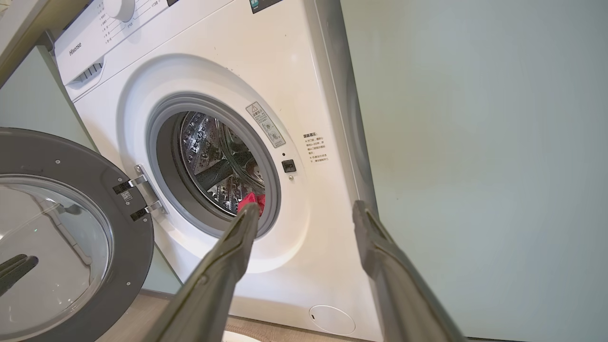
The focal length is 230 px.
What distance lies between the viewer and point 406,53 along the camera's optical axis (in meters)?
0.271

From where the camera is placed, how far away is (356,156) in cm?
34.8

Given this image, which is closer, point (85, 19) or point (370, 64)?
point (370, 64)

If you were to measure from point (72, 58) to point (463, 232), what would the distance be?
802 mm

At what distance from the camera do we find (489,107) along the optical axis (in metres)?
0.267

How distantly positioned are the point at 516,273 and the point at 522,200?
13.4cm

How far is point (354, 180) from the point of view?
0.363 m

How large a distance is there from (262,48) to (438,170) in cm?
29.4

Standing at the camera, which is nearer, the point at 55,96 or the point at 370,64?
the point at 370,64

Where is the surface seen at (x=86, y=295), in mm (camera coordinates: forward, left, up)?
(457, 452, -262)

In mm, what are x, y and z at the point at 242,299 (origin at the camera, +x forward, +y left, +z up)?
(632, 168, -360)

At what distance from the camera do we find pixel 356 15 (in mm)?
273

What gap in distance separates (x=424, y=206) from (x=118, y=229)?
2.019 ft

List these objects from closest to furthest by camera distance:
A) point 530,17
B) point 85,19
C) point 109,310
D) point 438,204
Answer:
point 530,17, point 438,204, point 85,19, point 109,310

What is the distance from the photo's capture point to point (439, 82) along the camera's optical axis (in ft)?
0.896

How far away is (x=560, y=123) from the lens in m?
0.250

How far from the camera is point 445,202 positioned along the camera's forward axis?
33.1cm

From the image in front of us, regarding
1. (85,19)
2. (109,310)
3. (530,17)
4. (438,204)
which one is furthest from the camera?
(109,310)

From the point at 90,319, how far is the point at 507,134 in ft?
2.648

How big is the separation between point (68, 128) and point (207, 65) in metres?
0.485

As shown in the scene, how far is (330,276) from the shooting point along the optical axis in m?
0.468

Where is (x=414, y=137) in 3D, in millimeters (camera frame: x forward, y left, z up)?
(308, -149, 42)
